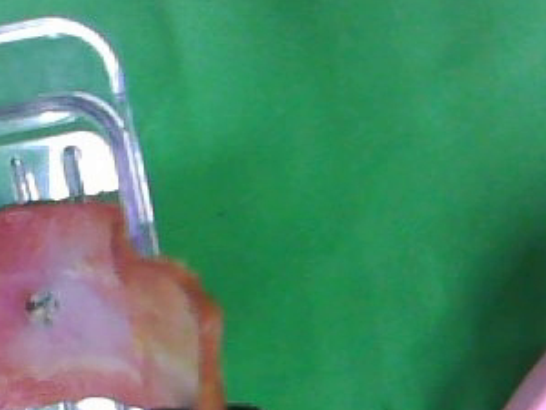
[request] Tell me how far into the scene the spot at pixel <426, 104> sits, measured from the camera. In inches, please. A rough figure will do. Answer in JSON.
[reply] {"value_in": 7}
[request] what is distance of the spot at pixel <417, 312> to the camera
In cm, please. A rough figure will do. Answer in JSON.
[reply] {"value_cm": 19}
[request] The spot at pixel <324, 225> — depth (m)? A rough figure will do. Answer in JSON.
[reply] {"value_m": 0.19}
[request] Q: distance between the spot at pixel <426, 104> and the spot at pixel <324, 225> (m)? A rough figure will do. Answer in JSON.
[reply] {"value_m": 0.03}
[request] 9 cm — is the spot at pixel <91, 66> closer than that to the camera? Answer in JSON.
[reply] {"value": false}
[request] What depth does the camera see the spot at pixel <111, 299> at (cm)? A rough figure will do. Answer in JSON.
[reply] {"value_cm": 18}
